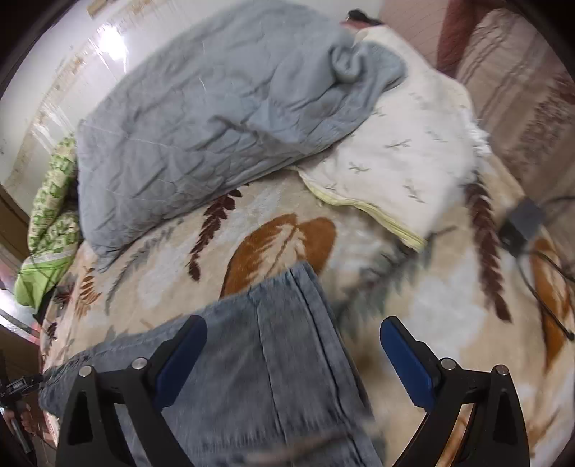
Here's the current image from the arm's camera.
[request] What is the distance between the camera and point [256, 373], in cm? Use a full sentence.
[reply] In this image, the depth of point [256, 373] is roughly 16.6 cm.
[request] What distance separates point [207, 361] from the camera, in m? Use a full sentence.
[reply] Along the camera's viewing axis, point [207, 361] is 0.191 m out.
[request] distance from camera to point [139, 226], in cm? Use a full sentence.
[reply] Looking through the camera, point [139, 226] is about 31.6 cm away.
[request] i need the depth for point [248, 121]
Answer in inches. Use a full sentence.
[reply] The depth of point [248, 121] is 8.3 in.
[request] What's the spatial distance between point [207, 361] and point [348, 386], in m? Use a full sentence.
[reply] From point [207, 361] to point [348, 386] it is 0.140 m.
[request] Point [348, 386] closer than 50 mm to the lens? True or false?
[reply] False
